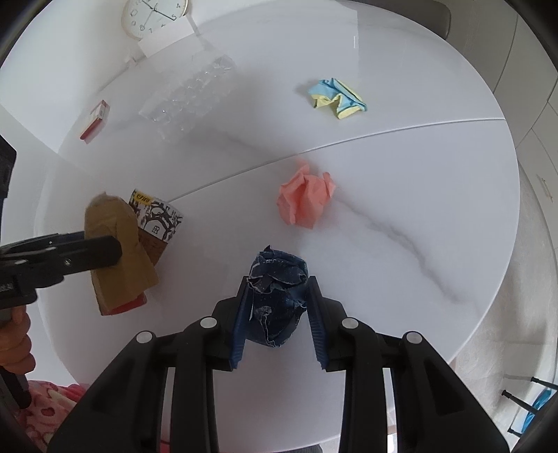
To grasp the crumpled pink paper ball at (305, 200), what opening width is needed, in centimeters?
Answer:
3.4 centimeters
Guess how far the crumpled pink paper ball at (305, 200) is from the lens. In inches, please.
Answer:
5.5 inches
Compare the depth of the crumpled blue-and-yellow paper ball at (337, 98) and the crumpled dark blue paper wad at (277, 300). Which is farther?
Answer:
the crumpled blue-and-yellow paper ball
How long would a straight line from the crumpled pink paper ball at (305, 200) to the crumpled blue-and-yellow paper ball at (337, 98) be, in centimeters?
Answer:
11.6 centimeters
